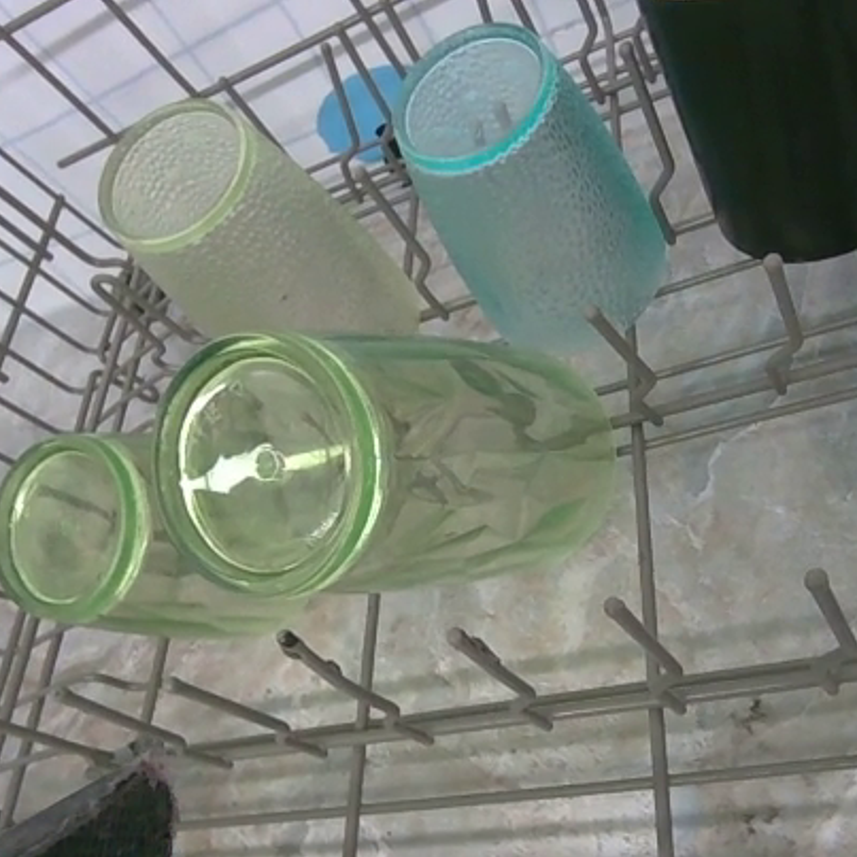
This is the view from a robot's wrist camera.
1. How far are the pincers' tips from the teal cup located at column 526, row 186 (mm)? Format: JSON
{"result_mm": 203}
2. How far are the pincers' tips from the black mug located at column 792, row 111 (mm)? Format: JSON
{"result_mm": 209}
